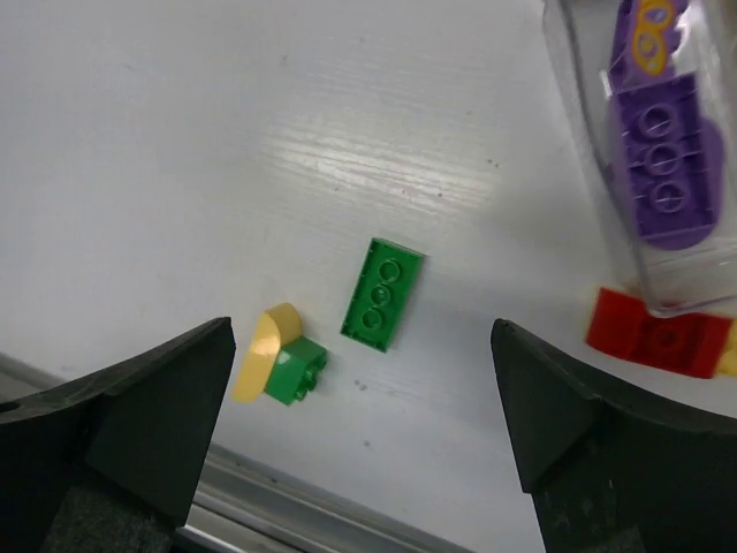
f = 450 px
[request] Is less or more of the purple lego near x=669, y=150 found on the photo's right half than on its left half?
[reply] more
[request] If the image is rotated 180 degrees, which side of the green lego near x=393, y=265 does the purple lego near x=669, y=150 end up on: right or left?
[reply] left
